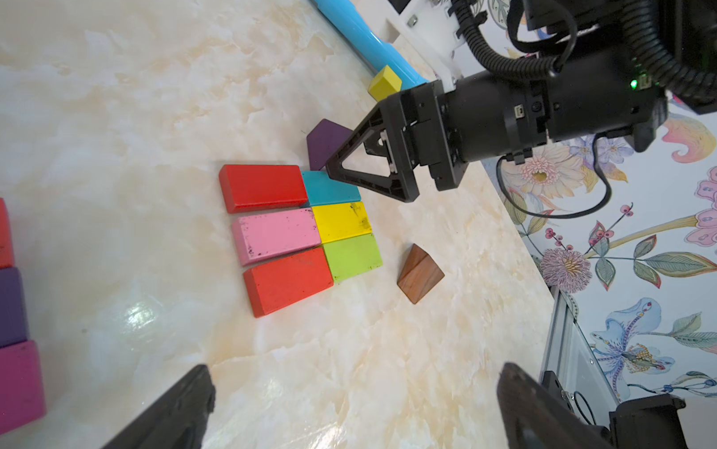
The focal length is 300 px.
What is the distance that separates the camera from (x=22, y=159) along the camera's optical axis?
0.487ft

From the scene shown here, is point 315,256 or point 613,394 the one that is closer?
point 315,256

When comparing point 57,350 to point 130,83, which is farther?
point 130,83

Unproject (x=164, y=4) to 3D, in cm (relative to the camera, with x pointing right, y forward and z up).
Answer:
(-15.3, 22.8, 16.2)

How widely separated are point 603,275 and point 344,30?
0.592 m

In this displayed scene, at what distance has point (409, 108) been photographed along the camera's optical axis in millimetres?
185

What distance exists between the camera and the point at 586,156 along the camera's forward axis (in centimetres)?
50.5

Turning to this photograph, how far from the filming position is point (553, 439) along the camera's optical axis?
73 mm

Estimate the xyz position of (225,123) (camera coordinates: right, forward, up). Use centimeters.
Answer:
(-10.4, 23.0, 7.4)

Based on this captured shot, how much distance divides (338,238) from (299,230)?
37 mm

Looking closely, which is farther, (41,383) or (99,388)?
(99,388)

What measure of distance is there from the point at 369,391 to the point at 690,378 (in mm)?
648

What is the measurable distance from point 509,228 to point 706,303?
1.018ft

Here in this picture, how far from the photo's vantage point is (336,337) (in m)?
0.235

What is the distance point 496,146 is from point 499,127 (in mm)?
11

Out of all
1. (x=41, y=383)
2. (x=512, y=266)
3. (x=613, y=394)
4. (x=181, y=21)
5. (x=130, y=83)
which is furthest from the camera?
(x=613, y=394)

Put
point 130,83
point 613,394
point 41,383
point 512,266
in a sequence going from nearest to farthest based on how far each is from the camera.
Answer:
point 41,383 → point 130,83 → point 512,266 → point 613,394

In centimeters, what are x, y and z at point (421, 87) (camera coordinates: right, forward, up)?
(3.8, 18.0, 7.8)

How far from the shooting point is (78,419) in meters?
0.135

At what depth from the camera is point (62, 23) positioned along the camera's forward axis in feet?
0.585

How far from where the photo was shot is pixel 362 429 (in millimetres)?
224

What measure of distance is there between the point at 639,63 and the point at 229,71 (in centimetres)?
27.3

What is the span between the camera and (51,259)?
14.5 cm
